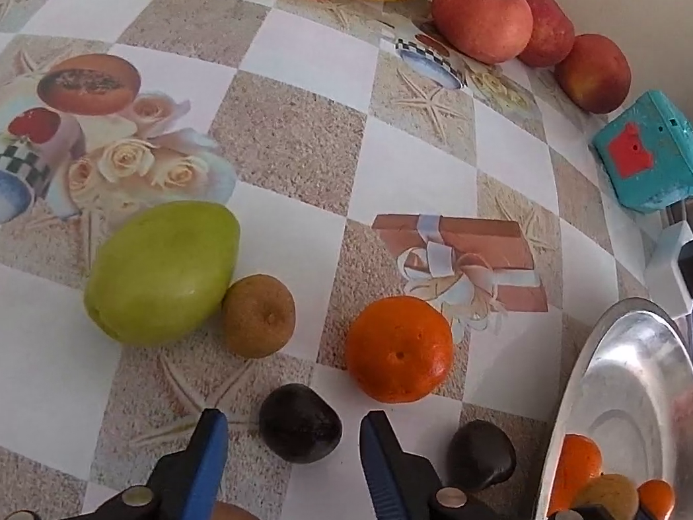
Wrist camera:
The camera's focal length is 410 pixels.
- Starting a slow upward pan at the bottom of the picture, which would a viewer see before the other: the kiwi or the dark fruit @ (300, 422)?
- the dark fruit
- Suppose the wrist-camera picture is spun 180 degrees. Of the green mango or the dark fruit @ (300, 422), which ends up closer to the image's top?
- the dark fruit
- Would a rightward swipe starting at the green mango, as seen by the camera, head toward the dark fruit @ (300, 422)?
- yes
- If the dark fruit @ (300, 422) and the green mango swapped places, on which side of the dark fruit @ (300, 422) would the green mango then be in the image, left or right?
- right
